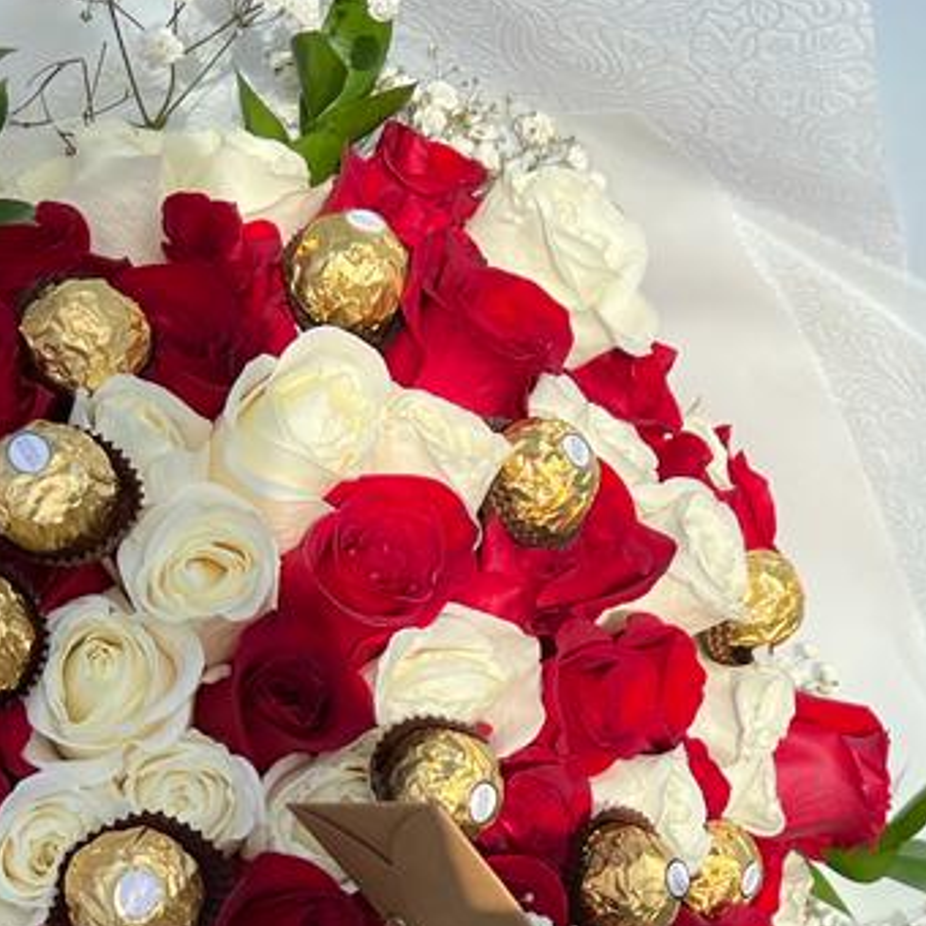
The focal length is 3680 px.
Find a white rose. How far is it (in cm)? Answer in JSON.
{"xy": [300, 426], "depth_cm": 87.4}
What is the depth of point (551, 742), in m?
0.902
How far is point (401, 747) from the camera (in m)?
0.868
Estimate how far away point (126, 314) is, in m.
0.898
